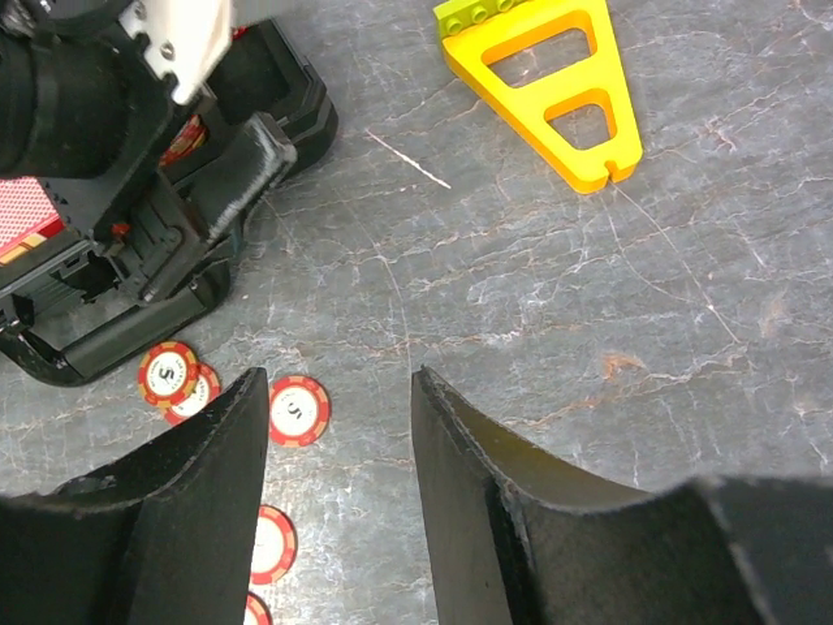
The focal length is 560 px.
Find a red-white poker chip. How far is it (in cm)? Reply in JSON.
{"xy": [300, 397], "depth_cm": 31.5}
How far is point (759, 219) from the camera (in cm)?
28.5
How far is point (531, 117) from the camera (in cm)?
31.3
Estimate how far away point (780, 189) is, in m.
0.287
